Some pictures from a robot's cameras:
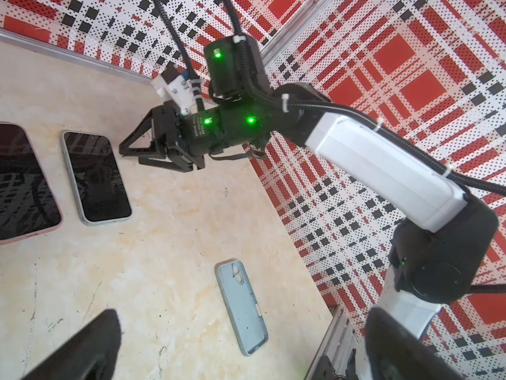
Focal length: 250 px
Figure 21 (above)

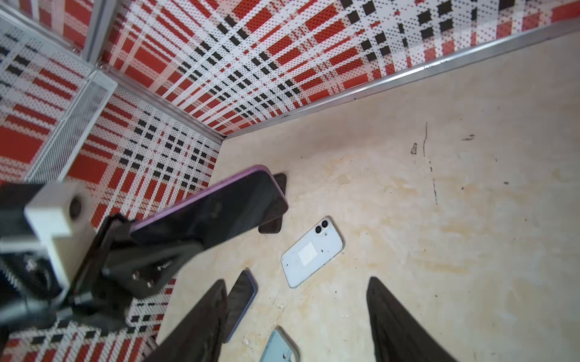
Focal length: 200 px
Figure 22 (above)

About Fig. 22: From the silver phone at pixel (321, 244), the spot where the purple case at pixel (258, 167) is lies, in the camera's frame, 86 mm left, 135 mm up and 226 mm back.
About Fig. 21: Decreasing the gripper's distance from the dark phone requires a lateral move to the left.
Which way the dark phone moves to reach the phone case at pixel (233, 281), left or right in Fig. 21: right.
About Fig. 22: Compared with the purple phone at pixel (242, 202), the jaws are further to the right in the image.
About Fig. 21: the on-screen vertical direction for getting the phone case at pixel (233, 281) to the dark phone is up
